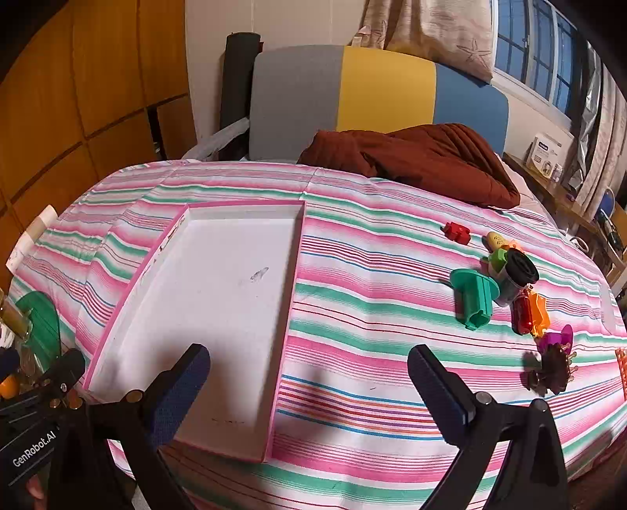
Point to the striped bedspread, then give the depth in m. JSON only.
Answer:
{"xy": [372, 314], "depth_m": 0.240}

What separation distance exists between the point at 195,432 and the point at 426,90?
1115mm

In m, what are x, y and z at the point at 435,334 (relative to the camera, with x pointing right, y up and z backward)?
(0.131, -0.062, -0.218)

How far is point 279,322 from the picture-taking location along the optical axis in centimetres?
22.4

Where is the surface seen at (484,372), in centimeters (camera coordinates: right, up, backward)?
(18.2, -10.1, -18.4)

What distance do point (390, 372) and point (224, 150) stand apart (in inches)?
47.00

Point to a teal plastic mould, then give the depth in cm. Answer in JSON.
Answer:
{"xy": [473, 294], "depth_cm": 22.0}

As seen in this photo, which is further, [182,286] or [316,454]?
[182,286]

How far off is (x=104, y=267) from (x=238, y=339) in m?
0.259

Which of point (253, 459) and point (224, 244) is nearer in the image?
point (253, 459)

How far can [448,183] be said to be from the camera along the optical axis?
1.307ft

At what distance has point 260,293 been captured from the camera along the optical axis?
0.811 feet

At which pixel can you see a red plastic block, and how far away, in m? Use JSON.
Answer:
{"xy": [456, 232], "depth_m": 0.315}

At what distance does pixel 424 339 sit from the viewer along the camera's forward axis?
0.214 meters

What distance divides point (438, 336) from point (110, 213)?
0.630 metres

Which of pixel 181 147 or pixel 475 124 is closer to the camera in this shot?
pixel 475 124

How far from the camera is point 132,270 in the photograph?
0.276 m

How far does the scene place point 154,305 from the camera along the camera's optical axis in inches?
9.23

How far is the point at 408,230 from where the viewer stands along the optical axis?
1.081 feet

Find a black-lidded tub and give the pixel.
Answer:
(519,275)

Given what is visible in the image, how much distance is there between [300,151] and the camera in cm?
91.7
